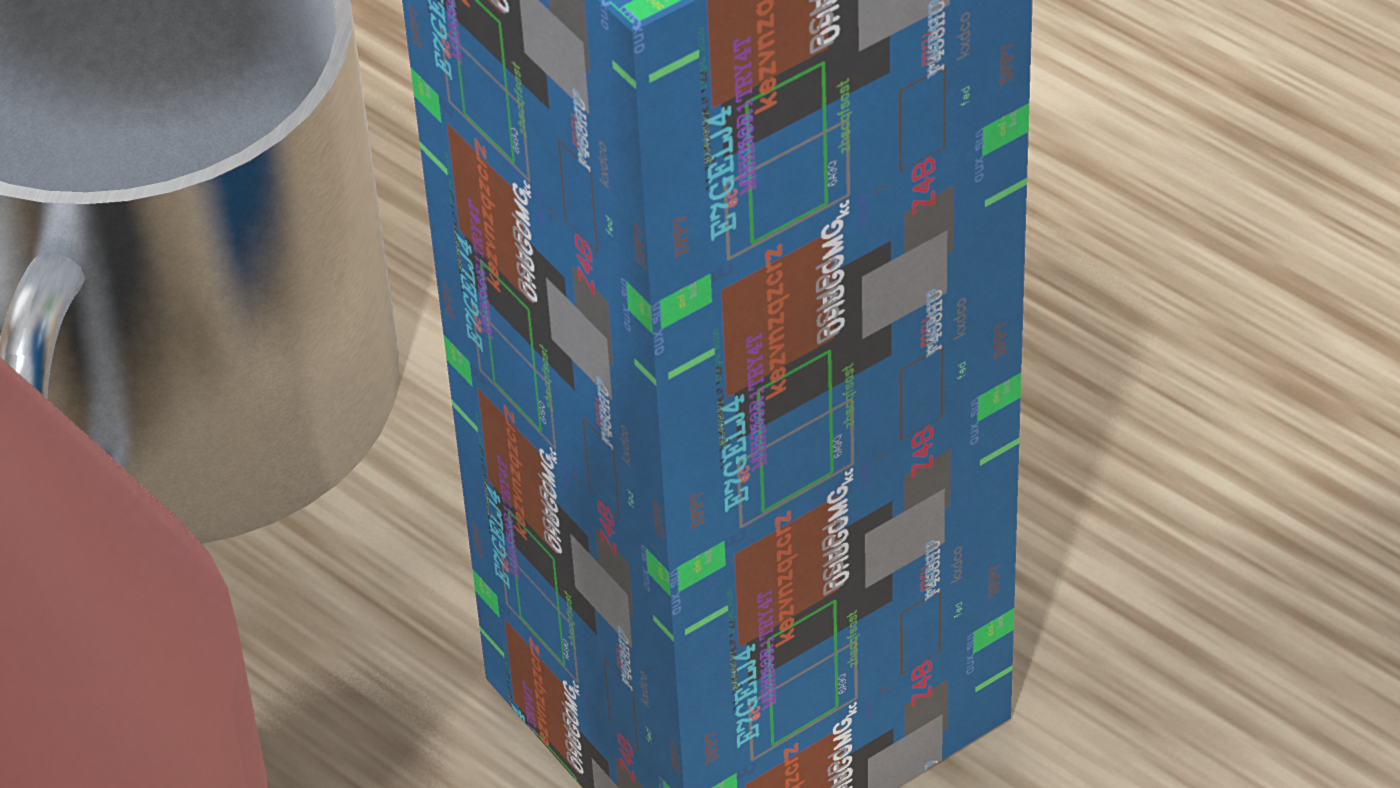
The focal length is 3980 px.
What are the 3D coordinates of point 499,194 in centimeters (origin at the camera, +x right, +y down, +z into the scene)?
(-3.2, -3.2, 63.1)

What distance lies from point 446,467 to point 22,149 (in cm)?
10.8

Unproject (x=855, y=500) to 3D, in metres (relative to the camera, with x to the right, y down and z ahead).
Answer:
(0.026, 0.018, 0.665)

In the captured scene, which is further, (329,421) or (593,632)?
(329,421)

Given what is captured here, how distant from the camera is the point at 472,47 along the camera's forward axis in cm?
61.2

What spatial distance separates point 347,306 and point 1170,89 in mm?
199

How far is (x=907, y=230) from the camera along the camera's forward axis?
24.72 inches

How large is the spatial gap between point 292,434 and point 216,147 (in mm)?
79

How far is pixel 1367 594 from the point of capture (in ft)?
2.49

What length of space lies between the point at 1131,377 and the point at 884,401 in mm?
158

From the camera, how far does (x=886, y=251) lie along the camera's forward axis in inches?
24.72

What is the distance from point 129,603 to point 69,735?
0.060 feet

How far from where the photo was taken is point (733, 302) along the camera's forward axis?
612mm

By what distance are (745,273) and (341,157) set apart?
6.05 inches

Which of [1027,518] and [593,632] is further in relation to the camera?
[1027,518]

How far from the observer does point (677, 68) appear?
1.870 feet

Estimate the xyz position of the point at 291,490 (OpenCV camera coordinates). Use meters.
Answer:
(-0.080, 0.019, 0.779)

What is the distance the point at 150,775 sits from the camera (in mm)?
500

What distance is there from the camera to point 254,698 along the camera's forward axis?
0.75 metres

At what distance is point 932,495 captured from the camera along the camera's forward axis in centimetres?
67.9
